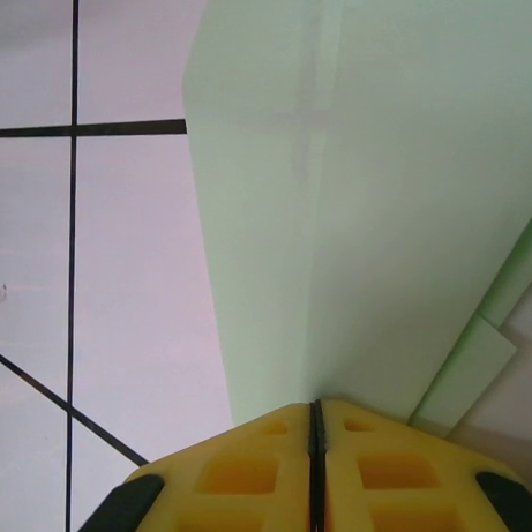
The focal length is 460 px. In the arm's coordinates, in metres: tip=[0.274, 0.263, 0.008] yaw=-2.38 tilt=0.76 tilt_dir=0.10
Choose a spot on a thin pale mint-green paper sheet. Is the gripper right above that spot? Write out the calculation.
Thin pale mint-green paper sheet: at (386, 127)
Spot straight below the gripper: (326, 424)
Offset right in the image ≈ 0.016 m
Offset up in the image ≈ 0.058 m
Image right, in the arm's axes = (cos(yaw), sin(yaw)) = (cos(-2.38), sin(-2.38)) = (-0.724, -0.690)
Image up, in the arm's axes = (-sin(yaw), cos(yaw)) = (0.690, -0.724)
Move = offset right × image right + offset up × image up = 0.016 × (-0.724, -0.690) + 0.058 × (0.690, -0.724) = (0.028, -0.053) m
Goal = tip + move = (0.274, 0.263) + (0.028, -0.053) = (0.302, 0.210) m
Distance to move = √(0.028² + (-0.053)²) = 0.060 m
Lined up (within 0.02 m)? 0.060 ≥ 0.02, so no
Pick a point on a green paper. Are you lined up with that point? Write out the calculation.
Green paper: at (480, 353)
Spot straight below the gripper: (326, 424)
Offset right in the image ≈ 0.032 m
Offset up in the image ≈ 0.019 m
Image right, in the arm's axes = (cos(yaw), sin(yaw)) = (cos(-2.38), sin(-2.38)) = (-0.724, -0.690)
Image up, in the arm's axes = (-sin(yaw), cos(yaw)) = (0.690, -0.724)
Move = offset right × image right + offset up × image up = 0.032 × (-0.724, -0.690) + 0.019 × (0.690, -0.724) = (-0.010, -0.036) m
Goal = tip + move = (0.274, 0.263) + (-0.010, -0.036) = (0.264, 0.227) m
Distance to move = √((-0.010)² + (-0.036)²) = 0.037 m
Lined up (within 0.02 m)? 0.037 ≥ 0.02, so no
